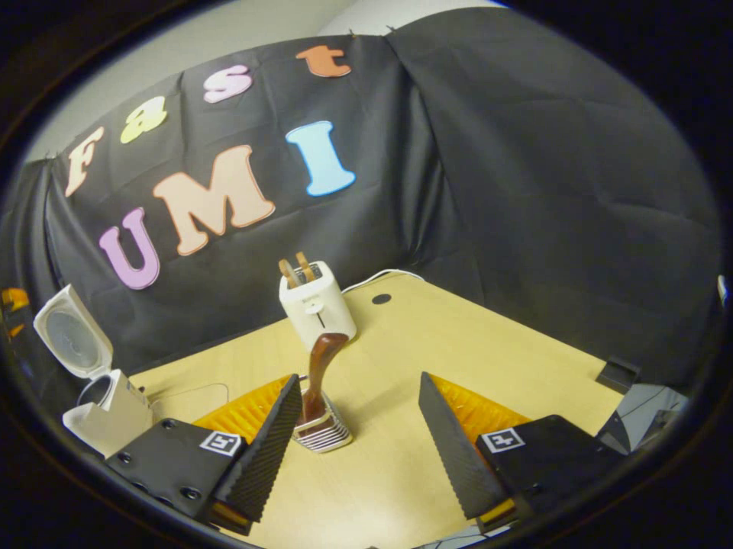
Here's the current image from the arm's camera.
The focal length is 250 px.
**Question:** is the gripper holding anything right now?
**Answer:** doesn't look like it, the jaws are open

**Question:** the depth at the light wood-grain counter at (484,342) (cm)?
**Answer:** The light wood-grain counter at (484,342) sits about 40.4 centimetres away.

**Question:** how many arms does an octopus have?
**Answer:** eight

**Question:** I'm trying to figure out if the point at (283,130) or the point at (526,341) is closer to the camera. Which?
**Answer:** The point at (526,341) is nearer.

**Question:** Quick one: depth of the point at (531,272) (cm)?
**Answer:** Around 69.6 centimetres.

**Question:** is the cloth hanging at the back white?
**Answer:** no, it's black

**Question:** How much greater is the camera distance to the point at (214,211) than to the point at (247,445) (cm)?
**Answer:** Roughly 60.4 centimetres.

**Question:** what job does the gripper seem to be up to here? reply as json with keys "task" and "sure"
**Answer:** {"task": "possibly reaching for the brush-like thing with the brown handle", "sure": false}

